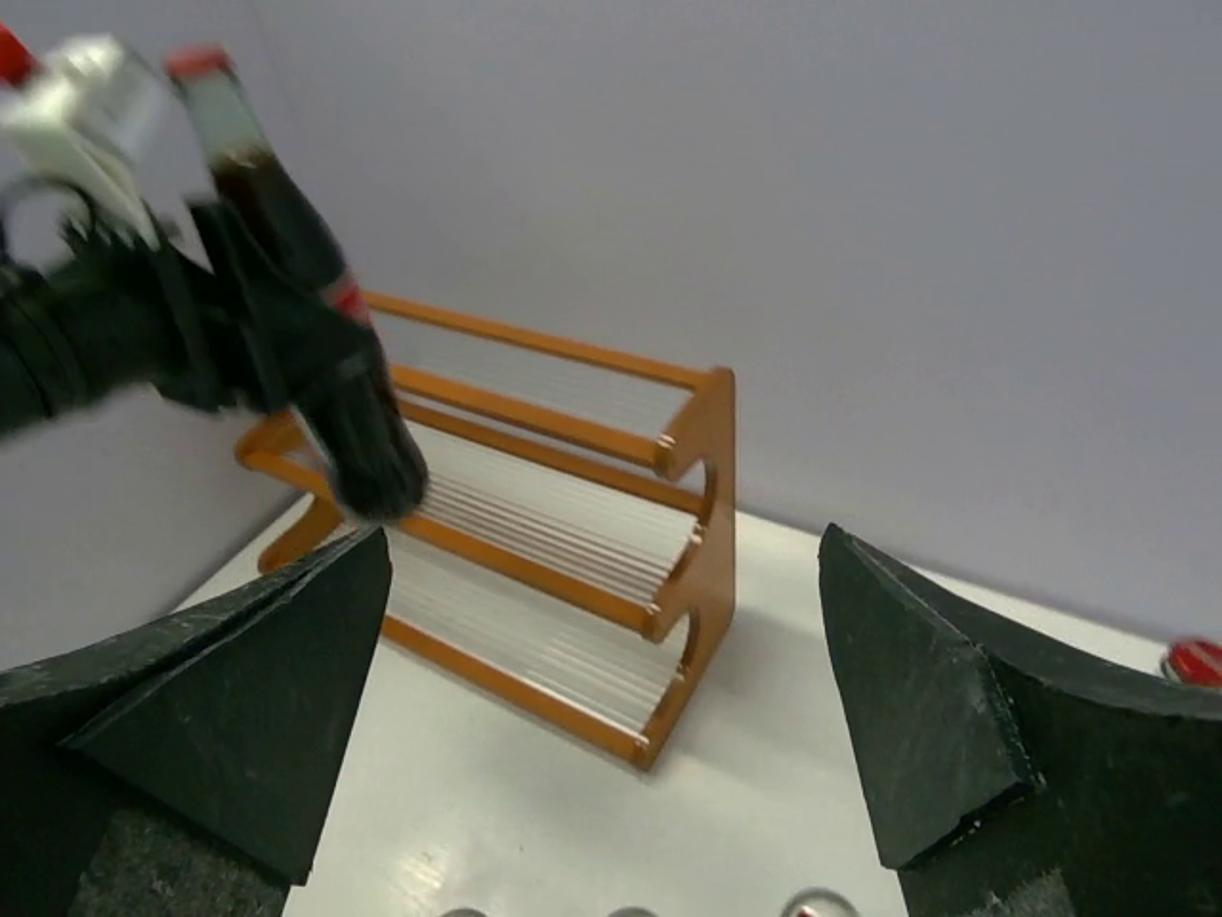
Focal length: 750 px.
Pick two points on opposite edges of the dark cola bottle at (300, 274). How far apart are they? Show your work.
True span ≈ 26.5 cm
Edge pixels: (211, 48), (396, 517)
Apparent span = √((396 - 211)² + (517 - 48)²) = 504 px
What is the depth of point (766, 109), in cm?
57.2
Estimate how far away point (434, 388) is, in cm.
58.4
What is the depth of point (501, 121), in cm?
70.0
